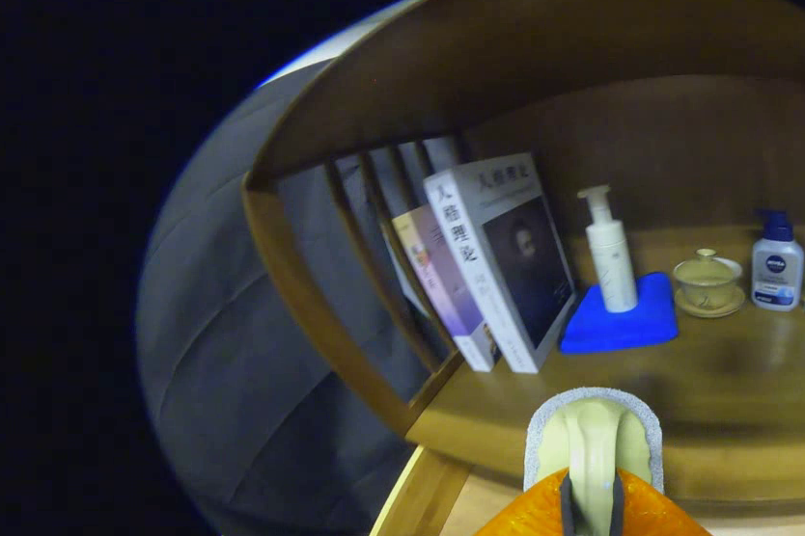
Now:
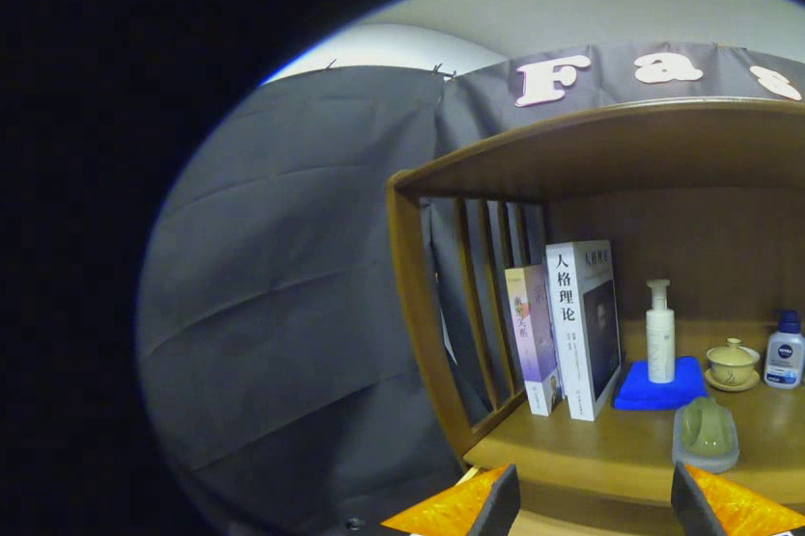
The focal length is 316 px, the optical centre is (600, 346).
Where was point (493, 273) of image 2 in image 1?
[390, 225]
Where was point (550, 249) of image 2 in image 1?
[428, 182]
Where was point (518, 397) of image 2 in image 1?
[457, 354]
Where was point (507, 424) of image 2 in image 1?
[449, 388]
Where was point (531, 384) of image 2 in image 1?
[460, 338]
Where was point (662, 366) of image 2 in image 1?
[618, 292]
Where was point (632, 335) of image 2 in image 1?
[583, 255]
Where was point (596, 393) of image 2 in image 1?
[533, 339]
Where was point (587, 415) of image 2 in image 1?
[528, 366]
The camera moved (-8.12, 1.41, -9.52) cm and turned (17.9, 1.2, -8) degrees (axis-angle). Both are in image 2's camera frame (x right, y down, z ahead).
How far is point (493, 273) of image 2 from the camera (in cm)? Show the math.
Same point in image 1: (390, 225)
Lens distortion: too large to triangulate
Estimated depth ≈ 41.7 cm
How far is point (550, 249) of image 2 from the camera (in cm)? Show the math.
Same point in image 1: (428, 182)
Lens distortion: too large to triangulate
Estimated depth ≈ 35.7 cm
